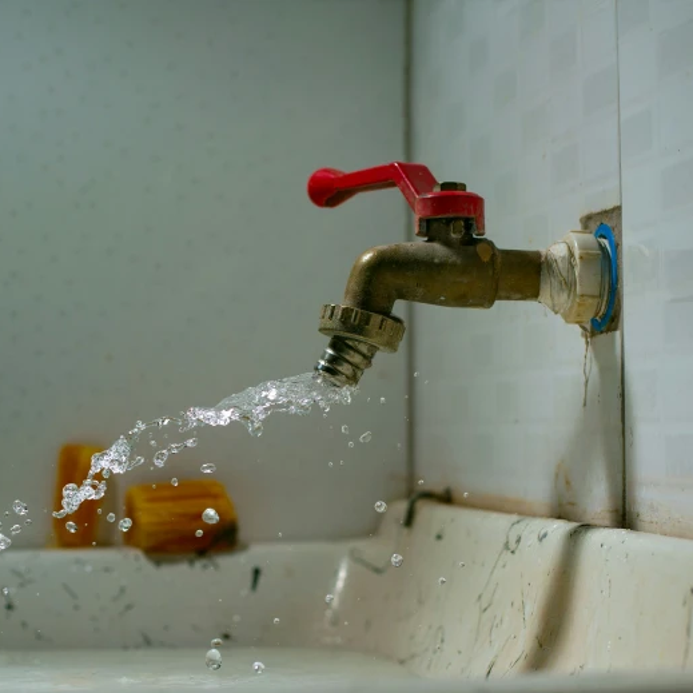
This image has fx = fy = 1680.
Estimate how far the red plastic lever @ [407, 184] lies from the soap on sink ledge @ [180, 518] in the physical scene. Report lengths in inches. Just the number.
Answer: 8.8
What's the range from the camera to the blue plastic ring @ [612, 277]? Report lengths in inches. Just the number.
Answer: 24.5
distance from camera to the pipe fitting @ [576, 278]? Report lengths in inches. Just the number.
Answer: 24.5
